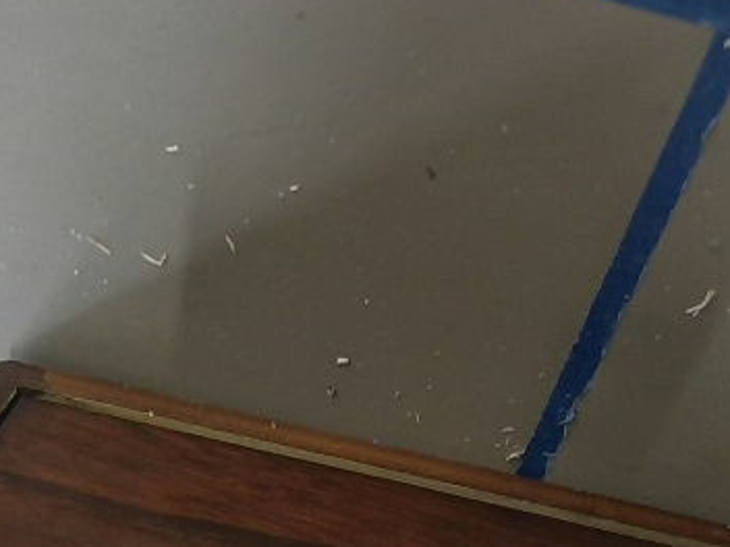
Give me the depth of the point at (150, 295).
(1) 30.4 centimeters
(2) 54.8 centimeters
(1) 30.4 centimeters
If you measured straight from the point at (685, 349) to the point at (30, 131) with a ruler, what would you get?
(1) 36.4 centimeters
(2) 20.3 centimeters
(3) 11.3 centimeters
(2) 20.3 centimeters
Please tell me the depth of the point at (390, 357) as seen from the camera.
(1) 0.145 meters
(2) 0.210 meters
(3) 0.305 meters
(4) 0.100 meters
(3) 0.305 meters
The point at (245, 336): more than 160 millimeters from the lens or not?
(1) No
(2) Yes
(2) Yes
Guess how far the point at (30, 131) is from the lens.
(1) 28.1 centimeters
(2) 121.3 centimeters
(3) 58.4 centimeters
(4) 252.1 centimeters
(1) 28.1 centimeters
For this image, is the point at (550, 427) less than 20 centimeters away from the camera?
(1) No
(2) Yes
(1) No
